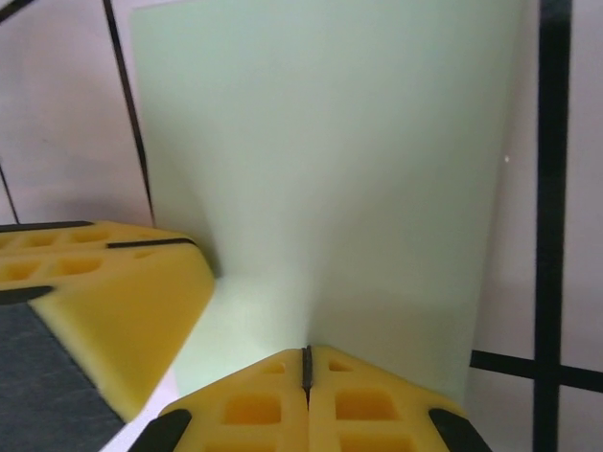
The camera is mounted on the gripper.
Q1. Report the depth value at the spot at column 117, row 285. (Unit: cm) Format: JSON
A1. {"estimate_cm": 8.0}

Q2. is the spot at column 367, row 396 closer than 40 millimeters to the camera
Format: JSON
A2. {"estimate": false}

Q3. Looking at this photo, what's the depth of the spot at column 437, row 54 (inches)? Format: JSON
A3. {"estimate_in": 2.5}

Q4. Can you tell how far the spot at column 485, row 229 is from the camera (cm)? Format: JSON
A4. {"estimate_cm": 6.7}

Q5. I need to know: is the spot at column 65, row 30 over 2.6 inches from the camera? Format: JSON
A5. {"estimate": true}

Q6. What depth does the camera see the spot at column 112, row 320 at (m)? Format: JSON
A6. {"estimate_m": 0.079}

